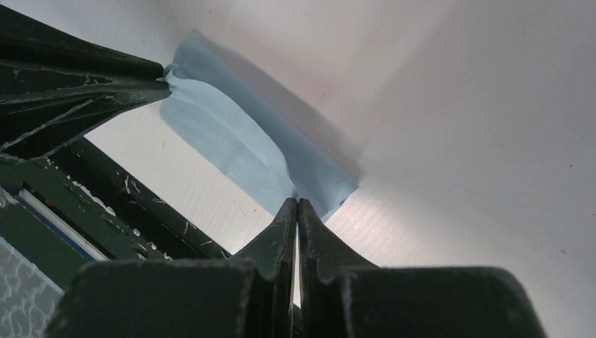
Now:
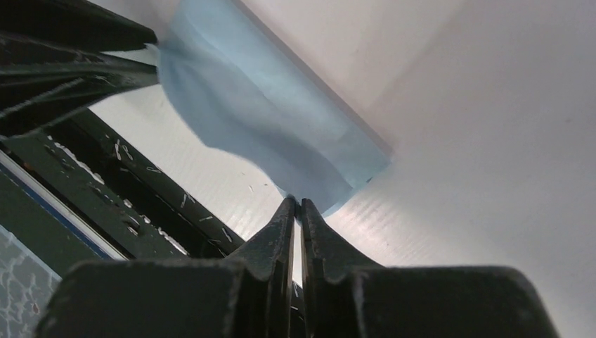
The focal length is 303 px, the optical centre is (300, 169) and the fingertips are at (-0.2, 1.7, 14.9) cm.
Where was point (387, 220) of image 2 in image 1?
[361, 237]
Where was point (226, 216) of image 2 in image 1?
[223, 240]
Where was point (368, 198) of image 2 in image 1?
[343, 218]
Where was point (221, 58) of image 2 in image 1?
[218, 91]
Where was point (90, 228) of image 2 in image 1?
[103, 256]
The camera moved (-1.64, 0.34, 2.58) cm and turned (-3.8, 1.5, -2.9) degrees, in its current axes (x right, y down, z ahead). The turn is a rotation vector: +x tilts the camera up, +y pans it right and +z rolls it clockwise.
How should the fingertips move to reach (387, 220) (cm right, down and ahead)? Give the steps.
Match in image 1: (361, 237)
Lens distortion: small
With the camera's turn undone = (361, 237) rotated by (3.8, -1.5, 2.9) degrees = (349, 219)
Disparity in x = 349 - 387 = -38 px
Pixels from centre = 349 - 300 = 49 px
Depth = (focal length × move right - pixels from centre × move ahead) / disparity = (303 × (-1.64) - 49 × 2.58) / (-38) = (-496.92 - 126.42) / (-38) = -623.34 / (-38) = 16.4 cm
Right of the camera = (x - centre x) × depth / focal length = (387 - 300) × 16.4 / 303 = 4.7 cm
Down from the camera = (y - centre y) × depth / focal length = (220 - 169) × 16.4 / 303 = 2.8 cm
From the fingertips = (right, down, depth) - fingertips = (4.7, 2.8, 16.4) - (-0.2, 1.7, 14.9) = (4.9, 1.1, 1.5) cm
Between the fingers? maybe
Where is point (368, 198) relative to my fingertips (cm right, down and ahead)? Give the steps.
Match in image 1: (343, 218)
Lens distortion: small
With the camera's turn undone = (343, 218) rotated by (3.8, -1.5, 2.9) degrees = (333, 199)
Disparity in x = 333 - 368 = -35 px
Pixels from centre = 333 - 300 = 33 px
Depth = (focal length × move right - pixels from centre × move ahead) / disparity = (303 × (-1.64) - 33 × 2.58) / (-35) = (-496.92 - 85.14) / (-35) = -582.06 / (-35) = 16.6 cm
Right of the camera = (x - centre x) × depth / focal length = (368 - 300) × 16.6 / 303 = 3.7 cm
Down from the camera = (y - centre y) × depth / focal length = (198 - 169) × 16.6 / 303 = 1.6 cm
From the fingertips = (right, down, depth) - fingertips = (3.7, 1.6, 16.6) - (-0.2, 1.7, 14.9) = (3.9, -0.1, 1.7) cm
Between the fingers? maybe
